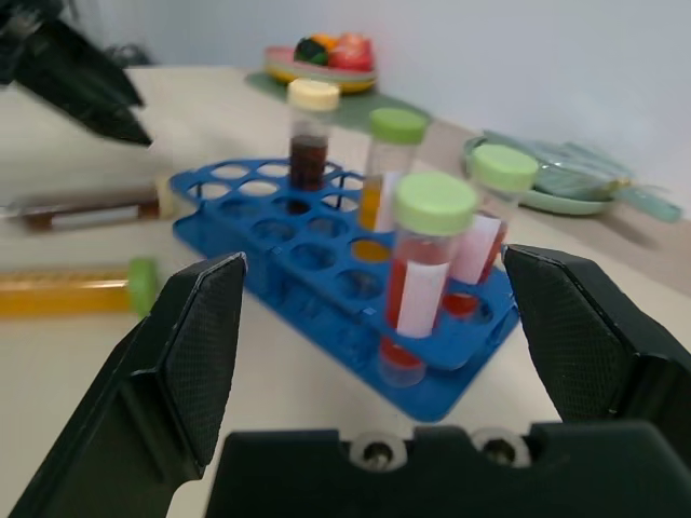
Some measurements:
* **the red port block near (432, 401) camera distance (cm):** no red port block in this image
